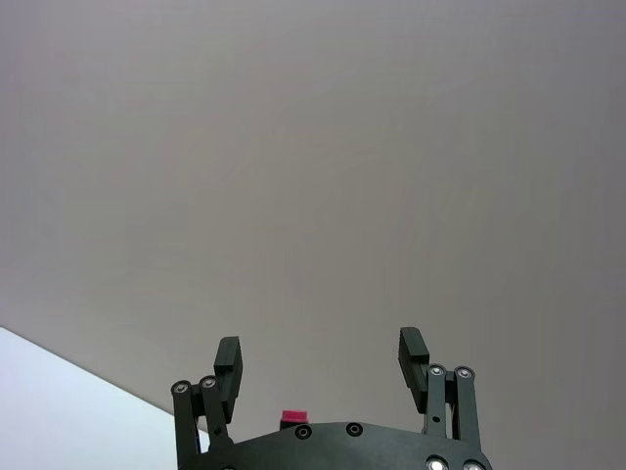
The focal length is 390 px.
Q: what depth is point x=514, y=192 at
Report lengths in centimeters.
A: 25.1
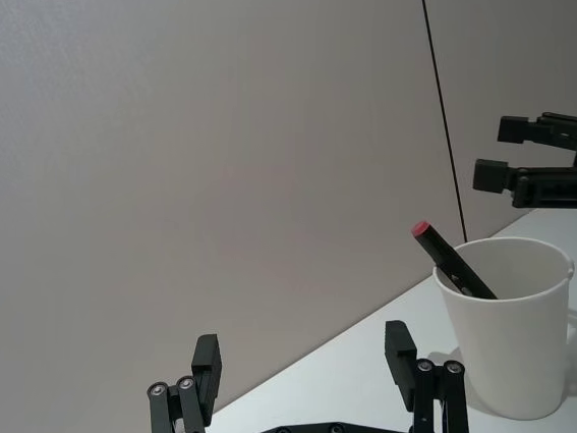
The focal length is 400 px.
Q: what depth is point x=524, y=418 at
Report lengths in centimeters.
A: 29.1
